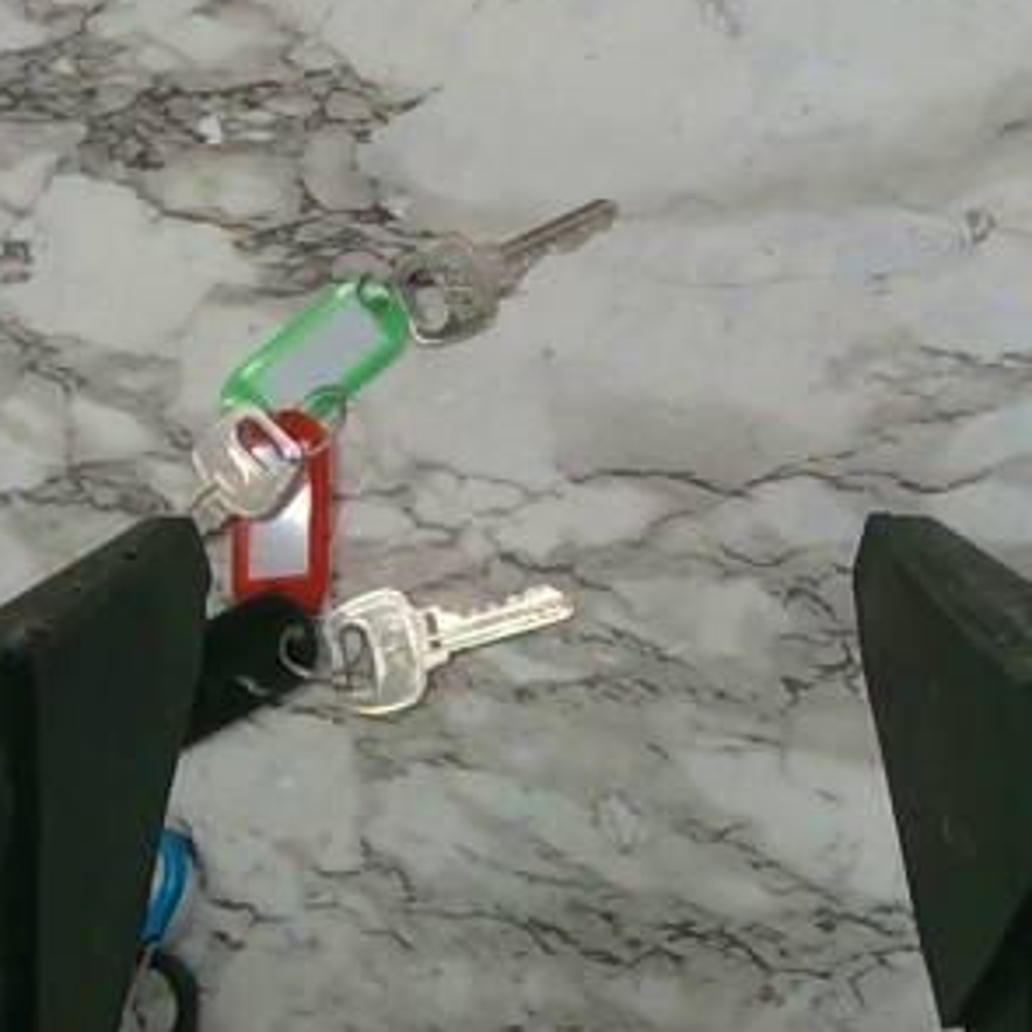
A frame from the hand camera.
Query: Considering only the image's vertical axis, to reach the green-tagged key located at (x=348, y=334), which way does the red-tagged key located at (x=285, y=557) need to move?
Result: up
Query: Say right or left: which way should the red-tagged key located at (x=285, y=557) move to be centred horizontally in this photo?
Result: right
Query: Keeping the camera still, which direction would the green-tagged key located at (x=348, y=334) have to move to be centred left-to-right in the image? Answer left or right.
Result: right
